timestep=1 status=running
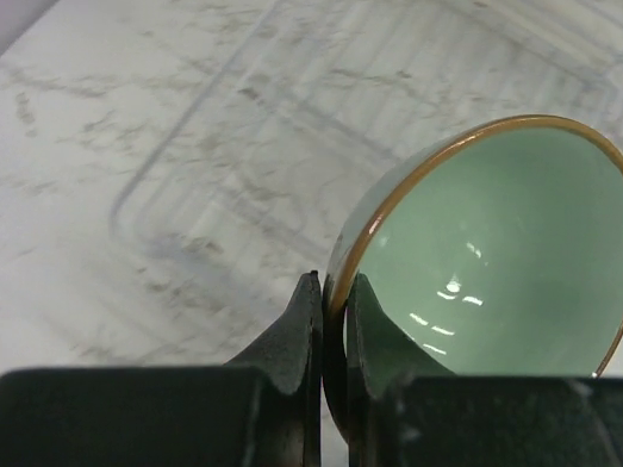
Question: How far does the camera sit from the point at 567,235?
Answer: about 15.8 cm

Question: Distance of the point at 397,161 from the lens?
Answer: about 43.8 cm

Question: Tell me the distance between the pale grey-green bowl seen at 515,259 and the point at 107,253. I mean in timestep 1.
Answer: about 34.3 cm

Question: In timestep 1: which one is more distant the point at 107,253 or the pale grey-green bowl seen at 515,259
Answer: the point at 107,253

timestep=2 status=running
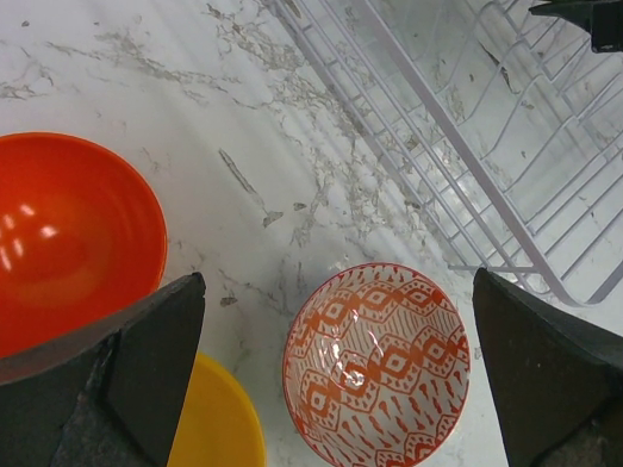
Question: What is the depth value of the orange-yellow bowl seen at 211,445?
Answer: about 25.0 cm

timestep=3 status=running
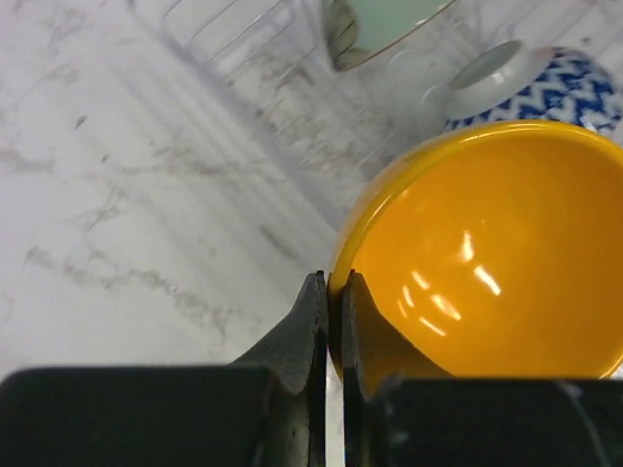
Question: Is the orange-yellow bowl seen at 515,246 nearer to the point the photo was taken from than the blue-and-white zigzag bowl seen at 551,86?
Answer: yes

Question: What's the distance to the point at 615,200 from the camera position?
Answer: about 14.4 cm

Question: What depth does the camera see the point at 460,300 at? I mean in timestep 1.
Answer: about 16.9 cm

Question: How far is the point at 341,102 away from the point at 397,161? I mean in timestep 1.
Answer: about 8.0 cm

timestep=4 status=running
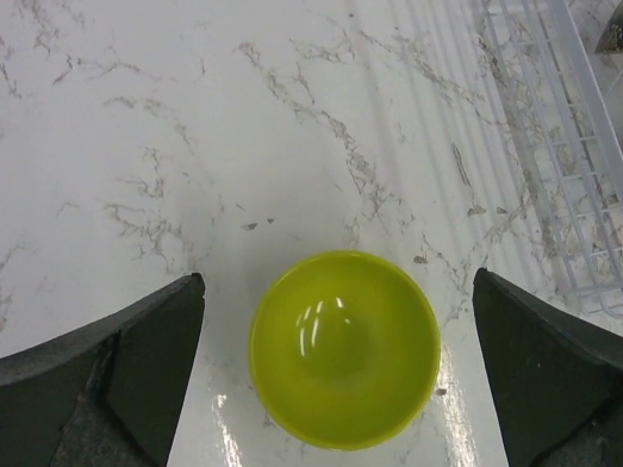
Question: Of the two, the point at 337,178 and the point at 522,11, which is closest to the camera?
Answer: the point at 337,178

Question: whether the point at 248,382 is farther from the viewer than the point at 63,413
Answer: yes

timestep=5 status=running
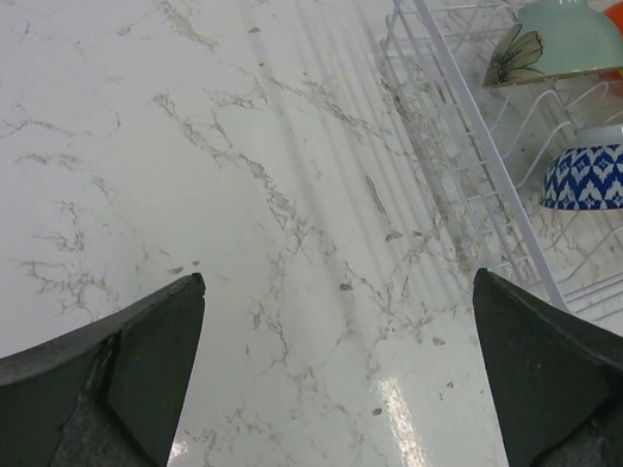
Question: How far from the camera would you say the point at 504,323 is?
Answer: about 11.8 cm

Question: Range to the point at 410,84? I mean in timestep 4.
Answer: about 37.6 cm

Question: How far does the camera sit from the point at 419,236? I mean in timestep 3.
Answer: about 17.1 cm

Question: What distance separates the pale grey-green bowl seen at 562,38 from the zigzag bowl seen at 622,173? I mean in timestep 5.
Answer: about 11.6 cm

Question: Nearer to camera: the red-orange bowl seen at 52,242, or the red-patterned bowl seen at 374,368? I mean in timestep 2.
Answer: the red-orange bowl

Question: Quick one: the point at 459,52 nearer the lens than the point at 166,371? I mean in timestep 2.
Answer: no

